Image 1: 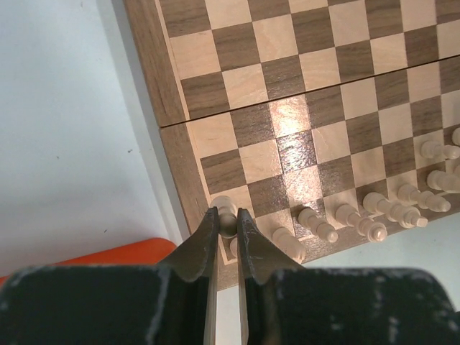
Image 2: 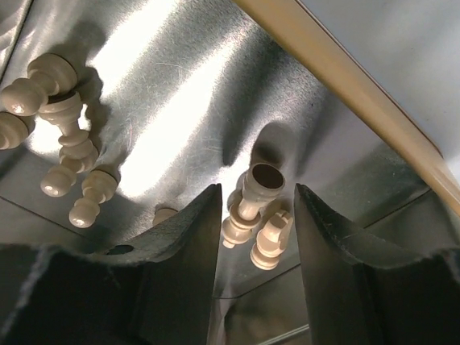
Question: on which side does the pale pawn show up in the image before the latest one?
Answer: right

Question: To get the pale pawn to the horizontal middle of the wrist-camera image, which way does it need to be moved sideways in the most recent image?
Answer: right

